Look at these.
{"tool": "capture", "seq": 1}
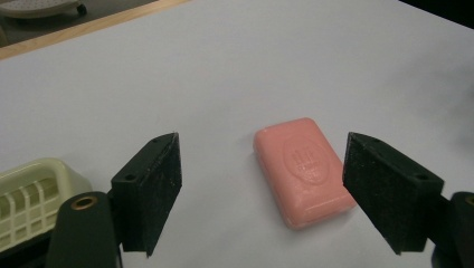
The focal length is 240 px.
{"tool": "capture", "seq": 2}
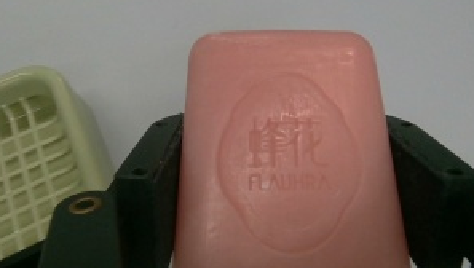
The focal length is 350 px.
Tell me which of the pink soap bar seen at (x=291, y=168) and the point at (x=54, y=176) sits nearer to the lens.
the pink soap bar seen at (x=291, y=168)
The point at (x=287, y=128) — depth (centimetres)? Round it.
7 cm
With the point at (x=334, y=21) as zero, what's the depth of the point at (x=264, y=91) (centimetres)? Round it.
-15 cm
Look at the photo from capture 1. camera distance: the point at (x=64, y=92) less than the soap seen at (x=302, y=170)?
no
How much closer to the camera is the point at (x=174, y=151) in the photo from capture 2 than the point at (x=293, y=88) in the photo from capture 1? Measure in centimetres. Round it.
18 cm
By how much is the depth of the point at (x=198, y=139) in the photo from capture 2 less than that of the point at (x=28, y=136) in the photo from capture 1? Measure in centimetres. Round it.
15 cm
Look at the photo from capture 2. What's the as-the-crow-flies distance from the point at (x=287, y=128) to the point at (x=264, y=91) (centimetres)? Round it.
1 cm
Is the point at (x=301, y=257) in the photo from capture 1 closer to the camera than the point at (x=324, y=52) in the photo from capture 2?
no
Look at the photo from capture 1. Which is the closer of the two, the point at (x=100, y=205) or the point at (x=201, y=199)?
the point at (x=100, y=205)
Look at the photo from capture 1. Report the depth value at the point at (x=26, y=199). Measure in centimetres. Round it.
17 cm
